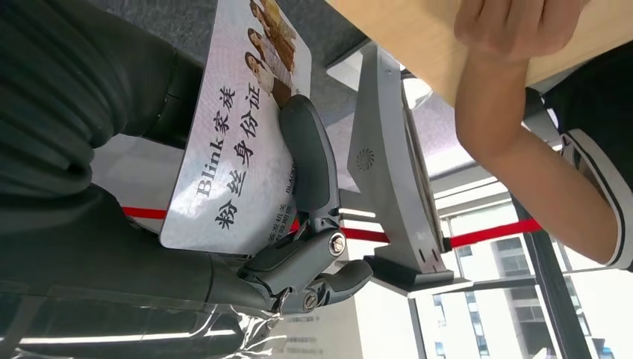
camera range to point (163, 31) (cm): 138.5
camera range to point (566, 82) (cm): 72.1
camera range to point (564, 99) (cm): 73.5
